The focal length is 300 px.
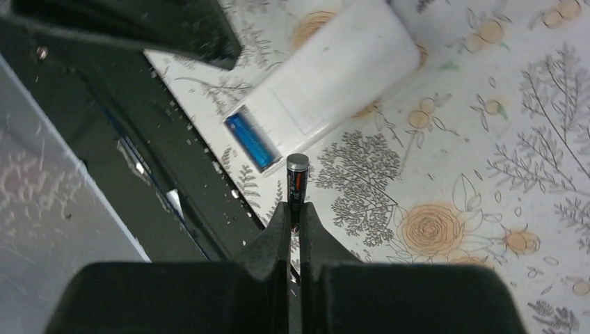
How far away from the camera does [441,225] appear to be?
0.675 feet

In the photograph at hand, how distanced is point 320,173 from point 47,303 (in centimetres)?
36.9

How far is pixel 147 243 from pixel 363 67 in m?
0.244

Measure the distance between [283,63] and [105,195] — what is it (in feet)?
0.699

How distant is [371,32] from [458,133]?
3.27 inches

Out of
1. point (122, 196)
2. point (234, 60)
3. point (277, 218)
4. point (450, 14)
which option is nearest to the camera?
point (277, 218)

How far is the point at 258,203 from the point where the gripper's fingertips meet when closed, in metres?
0.096

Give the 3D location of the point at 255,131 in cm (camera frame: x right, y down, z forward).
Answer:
(-3.0, -2.8, 21.7)

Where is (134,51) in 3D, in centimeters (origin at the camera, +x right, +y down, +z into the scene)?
(-12.8, -9.4, 23.4)

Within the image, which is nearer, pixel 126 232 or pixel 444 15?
pixel 444 15

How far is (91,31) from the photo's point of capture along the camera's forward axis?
0.111 meters

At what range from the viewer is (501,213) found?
0.193 m

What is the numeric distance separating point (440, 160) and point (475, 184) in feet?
0.089

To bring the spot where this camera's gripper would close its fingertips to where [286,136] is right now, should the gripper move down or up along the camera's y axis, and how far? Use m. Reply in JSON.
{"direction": "up", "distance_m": 0.041}

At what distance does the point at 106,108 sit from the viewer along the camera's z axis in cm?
25.5

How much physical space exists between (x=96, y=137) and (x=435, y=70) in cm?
27.6

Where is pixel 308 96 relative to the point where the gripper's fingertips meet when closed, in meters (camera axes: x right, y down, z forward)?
(0.008, -0.065, 0.040)

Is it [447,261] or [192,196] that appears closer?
[447,261]

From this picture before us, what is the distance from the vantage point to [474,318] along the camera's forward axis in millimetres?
29

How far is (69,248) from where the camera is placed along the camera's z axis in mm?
313

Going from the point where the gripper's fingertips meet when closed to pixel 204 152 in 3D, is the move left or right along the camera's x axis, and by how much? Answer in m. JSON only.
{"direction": "left", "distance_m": 0.074}

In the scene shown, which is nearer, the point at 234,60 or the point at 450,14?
the point at 234,60

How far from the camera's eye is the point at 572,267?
0.190m

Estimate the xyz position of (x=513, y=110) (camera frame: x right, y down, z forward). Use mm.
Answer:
(128, -36, 177)

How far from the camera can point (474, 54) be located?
0.573ft

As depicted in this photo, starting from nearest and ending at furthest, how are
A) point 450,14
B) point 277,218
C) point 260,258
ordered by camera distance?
point 260,258
point 277,218
point 450,14

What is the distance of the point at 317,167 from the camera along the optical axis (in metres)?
0.219
